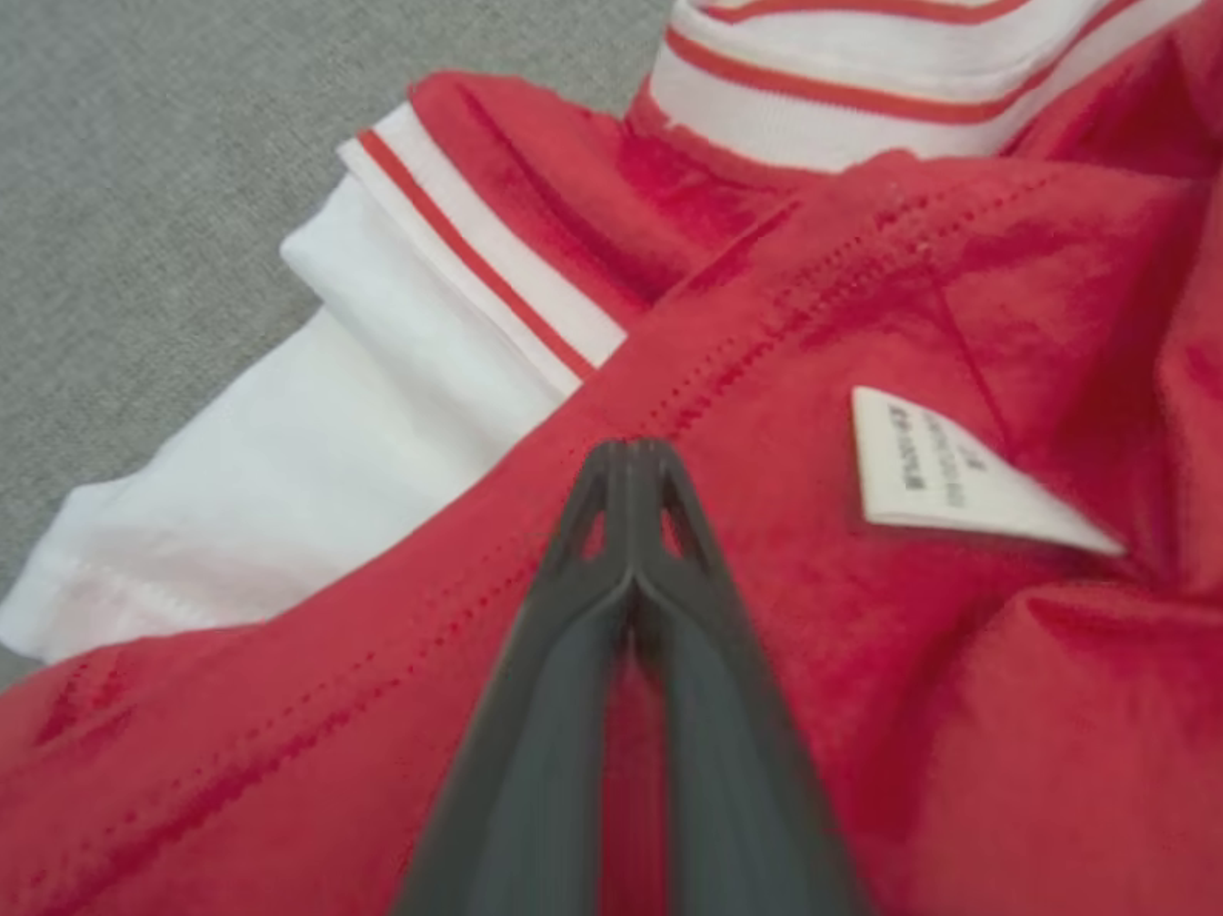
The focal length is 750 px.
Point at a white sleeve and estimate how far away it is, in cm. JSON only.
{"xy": [367, 421], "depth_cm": 11.6}
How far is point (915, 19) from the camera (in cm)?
13.2
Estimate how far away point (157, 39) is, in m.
0.155
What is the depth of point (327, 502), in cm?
11.3
